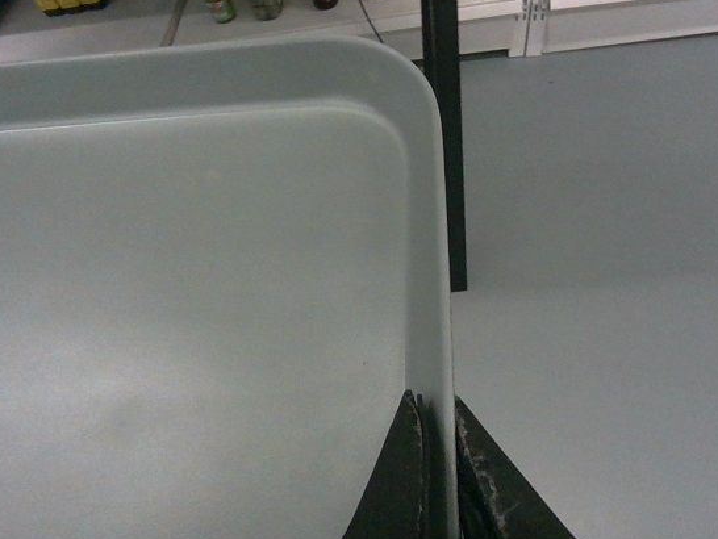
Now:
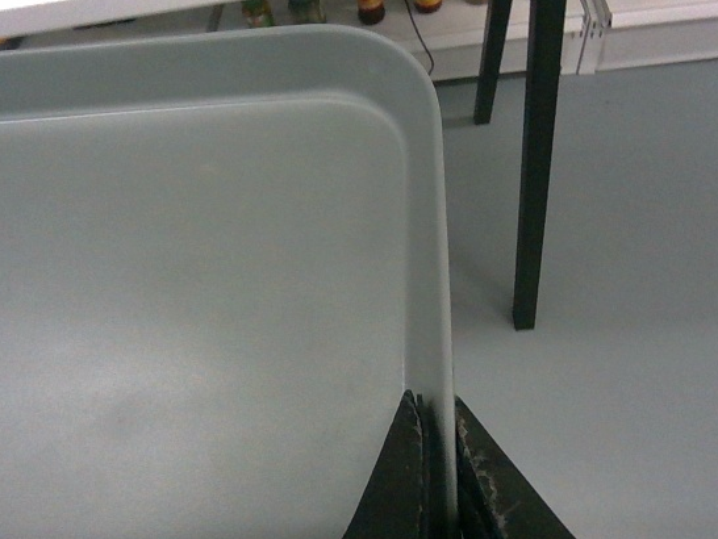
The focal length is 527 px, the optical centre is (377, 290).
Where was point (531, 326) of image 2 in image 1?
[465, 287]
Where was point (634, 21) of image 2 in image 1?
[571, 4]
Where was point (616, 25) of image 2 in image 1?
[554, 8]
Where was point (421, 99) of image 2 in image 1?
moved
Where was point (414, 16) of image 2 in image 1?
[364, 0]
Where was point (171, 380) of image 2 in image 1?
moved
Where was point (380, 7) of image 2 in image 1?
out of view
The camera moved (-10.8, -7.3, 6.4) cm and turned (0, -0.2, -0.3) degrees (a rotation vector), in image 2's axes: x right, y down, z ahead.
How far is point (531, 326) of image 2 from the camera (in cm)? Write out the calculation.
Match in image 1: (465, 287)
Lens distortion: small
With the camera's turn undone = (465, 287) rotated by (0, 0.2, 0.3) degrees = (467, 287)
Parallax in x = 467 − 531 = -64 px
Pixels from centre = 467 − 377 = 90 px
Depth = (focal length × move right − pixels from centre × move ahead) ÷ parallax = (527 × (-10.8) − 90 × 6.4) ÷ (-64) = (-5691.6 − 576) ÷ (-64) = -6267.6 ÷ (-64) = 97.9 cm
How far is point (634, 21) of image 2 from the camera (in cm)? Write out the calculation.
Match in image 1: (571, 4)
Lens distortion: small
With the camera's turn undone = (571, 4) rotated by (0, 0.2, 0.3) degrees = (575, 5)
Parallax in x = 575 − 634 = -59 px
Pixels from centre = 575 − 377 = 198 px
Depth = (focal length × move right − pixels from centre × move ahead) ÷ parallax = (527 × (-10.8) − 198 × 6.4) ÷ (-59) = (-5691.6 − 1267.2) ÷ (-59) = -6958.8 ÷ (-59) = 117.9 cm
